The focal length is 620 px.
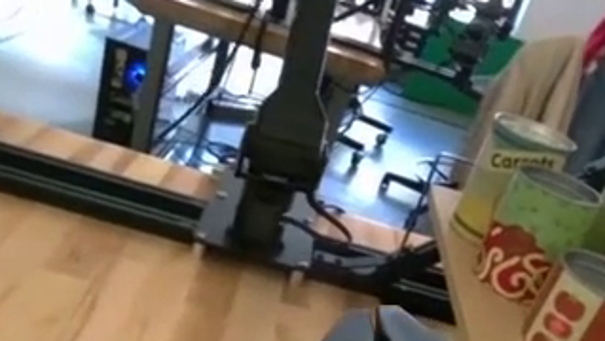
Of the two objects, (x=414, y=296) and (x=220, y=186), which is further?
(x=220, y=186)

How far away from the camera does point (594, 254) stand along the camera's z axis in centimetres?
39.5

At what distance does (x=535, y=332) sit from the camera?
1.236 ft

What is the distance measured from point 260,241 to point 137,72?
199.5 cm

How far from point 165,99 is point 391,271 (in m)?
2.204

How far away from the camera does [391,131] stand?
383.6 cm

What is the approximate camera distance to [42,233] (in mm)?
595

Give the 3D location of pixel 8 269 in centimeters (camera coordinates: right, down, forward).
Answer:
(-25.5, 8.7, 53.1)

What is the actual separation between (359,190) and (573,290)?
8.453ft

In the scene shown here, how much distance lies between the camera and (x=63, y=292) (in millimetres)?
525

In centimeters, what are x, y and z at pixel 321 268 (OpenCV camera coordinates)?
(2.1, 10.6, 65.5)

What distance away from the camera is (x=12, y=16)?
4.057 meters

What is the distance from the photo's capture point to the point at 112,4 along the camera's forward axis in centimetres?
478.5

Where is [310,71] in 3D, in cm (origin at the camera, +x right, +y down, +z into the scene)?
(0.8, -9.6, 61.7)

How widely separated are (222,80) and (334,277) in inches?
98.74

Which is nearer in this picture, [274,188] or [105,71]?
[274,188]

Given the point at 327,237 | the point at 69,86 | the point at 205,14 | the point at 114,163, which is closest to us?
the point at 327,237

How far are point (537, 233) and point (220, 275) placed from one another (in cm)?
32.4

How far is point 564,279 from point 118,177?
50.2 cm

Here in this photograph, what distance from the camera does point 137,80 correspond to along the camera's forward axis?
8.166ft

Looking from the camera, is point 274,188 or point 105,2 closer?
point 274,188

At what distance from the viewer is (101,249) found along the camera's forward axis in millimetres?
599

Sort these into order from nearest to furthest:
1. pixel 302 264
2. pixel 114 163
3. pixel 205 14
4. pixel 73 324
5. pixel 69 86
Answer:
pixel 73 324 < pixel 302 264 < pixel 114 163 < pixel 205 14 < pixel 69 86
